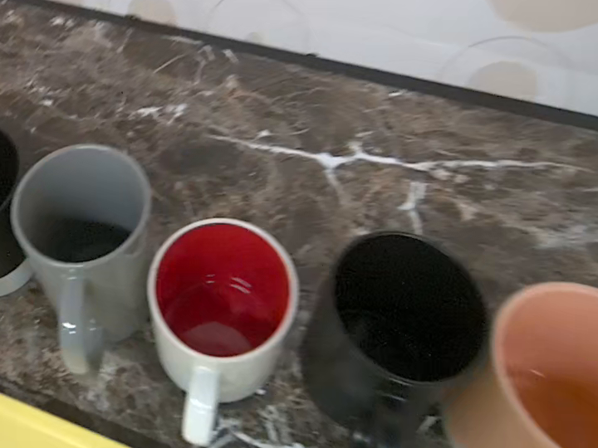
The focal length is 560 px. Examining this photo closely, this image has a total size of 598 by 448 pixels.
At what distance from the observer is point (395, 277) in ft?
1.213

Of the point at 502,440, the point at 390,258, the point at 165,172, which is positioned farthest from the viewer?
the point at 165,172

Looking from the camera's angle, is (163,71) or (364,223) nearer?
(364,223)

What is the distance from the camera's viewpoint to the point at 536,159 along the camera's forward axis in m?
0.518

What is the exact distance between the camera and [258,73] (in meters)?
0.527

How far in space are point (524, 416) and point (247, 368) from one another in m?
0.127

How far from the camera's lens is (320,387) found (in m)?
0.363

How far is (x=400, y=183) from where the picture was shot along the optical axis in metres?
0.486

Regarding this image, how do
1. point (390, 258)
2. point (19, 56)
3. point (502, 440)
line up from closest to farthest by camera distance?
point (502, 440) → point (390, 258) → point (19, 56)

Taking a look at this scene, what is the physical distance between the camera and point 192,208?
443 mm

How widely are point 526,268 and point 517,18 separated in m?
0.199

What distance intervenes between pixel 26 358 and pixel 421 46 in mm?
428

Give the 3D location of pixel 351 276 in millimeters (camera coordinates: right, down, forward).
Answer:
(27, 29, 361)

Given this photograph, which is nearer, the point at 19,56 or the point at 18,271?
the point at 18,271

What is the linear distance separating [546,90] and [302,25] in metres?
0.214

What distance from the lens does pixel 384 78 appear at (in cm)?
55.9

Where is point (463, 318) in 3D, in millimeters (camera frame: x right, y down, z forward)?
(81, 47, 347)

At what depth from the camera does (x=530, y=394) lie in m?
0.402

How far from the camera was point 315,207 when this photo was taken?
461mm

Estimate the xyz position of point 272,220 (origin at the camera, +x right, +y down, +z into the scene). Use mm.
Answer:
(-23, -3, 449)

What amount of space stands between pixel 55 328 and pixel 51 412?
56 mm

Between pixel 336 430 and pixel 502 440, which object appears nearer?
pixel 502 440

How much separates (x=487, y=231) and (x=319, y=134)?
140 millimetres
